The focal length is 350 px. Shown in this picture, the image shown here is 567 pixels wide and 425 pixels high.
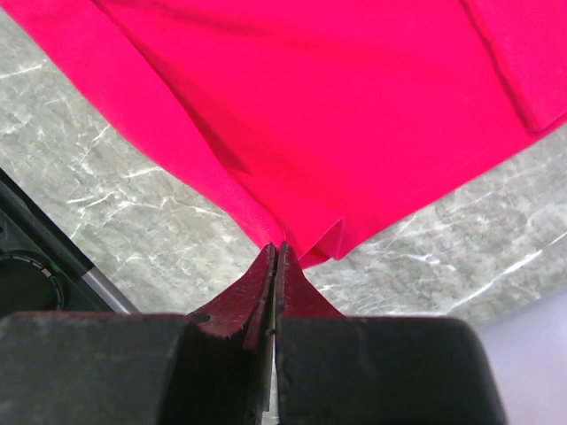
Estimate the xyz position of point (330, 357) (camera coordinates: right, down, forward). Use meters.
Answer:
(0.004, 0.013, 0.031)

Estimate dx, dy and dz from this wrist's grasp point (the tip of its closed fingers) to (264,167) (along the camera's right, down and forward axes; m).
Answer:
(-0.014, -0.050, 0.105)

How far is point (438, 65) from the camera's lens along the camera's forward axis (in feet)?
0.737

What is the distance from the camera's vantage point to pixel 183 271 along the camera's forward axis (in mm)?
294

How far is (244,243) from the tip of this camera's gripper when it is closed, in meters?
0.137

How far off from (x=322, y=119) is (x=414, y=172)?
7.7cm

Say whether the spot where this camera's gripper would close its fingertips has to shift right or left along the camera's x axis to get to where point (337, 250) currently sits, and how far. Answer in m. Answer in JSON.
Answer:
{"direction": "right", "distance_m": 0.042}

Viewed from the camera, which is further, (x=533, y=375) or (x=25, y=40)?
(x=533, y=375)

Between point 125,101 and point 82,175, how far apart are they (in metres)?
0.079

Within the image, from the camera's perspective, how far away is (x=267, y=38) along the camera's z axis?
0.740 feet

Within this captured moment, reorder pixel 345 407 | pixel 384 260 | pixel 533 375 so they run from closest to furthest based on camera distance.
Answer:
pixel 345 407 → pixel 384 260 → pixel 533 375

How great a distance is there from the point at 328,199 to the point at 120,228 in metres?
0.171

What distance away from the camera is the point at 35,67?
0.804 ft

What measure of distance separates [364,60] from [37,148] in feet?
0.825

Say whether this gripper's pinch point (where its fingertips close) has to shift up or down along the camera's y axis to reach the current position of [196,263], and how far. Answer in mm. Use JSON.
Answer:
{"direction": "down", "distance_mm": 26}

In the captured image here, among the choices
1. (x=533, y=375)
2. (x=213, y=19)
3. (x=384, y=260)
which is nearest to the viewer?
(x=213, y=19)

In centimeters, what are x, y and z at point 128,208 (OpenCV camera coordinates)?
(-13.0, -0.2, 27.7)

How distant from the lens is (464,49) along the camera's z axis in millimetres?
220

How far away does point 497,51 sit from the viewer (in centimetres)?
21.6

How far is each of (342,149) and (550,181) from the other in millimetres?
154

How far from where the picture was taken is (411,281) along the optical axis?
0.284 metres

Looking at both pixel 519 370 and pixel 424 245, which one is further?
pixel 519 370

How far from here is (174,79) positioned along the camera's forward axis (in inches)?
9.36

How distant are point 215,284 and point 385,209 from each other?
0.504 ft

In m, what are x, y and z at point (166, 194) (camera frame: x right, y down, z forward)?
(-0.097, -0.013, 0.271)

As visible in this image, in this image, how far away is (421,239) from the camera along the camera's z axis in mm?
271

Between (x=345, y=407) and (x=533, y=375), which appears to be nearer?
(x=345, y=407)
